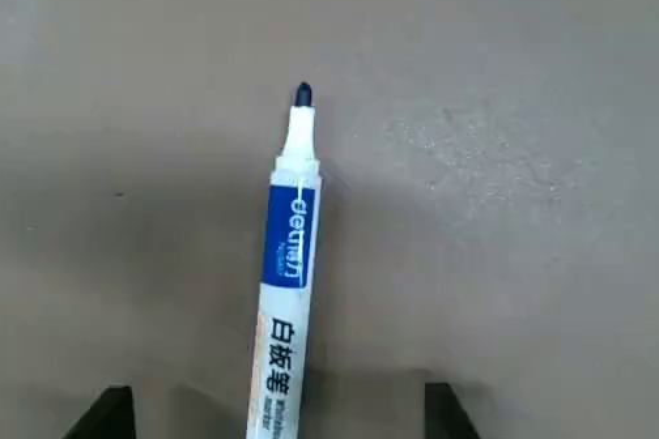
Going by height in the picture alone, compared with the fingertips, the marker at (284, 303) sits higher.
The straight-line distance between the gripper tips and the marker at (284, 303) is 32 millimetres.
